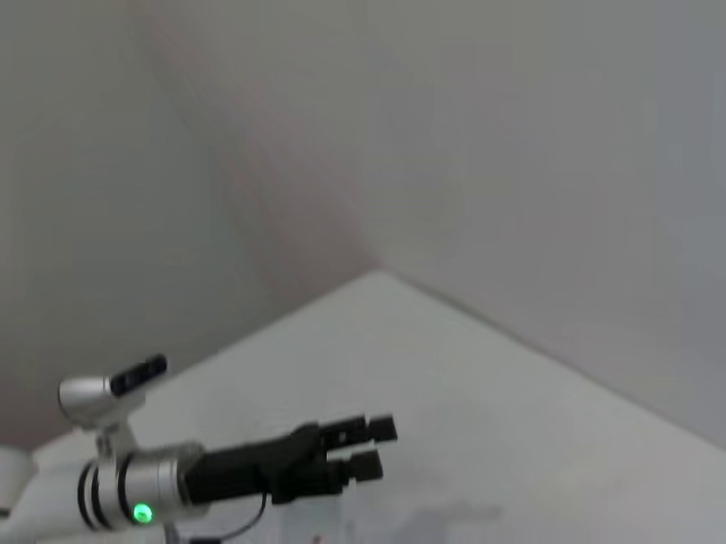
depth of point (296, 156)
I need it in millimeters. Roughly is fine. 1041 millimetres.
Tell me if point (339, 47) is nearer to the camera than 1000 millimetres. Yes.
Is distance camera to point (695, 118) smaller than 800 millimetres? Yes.
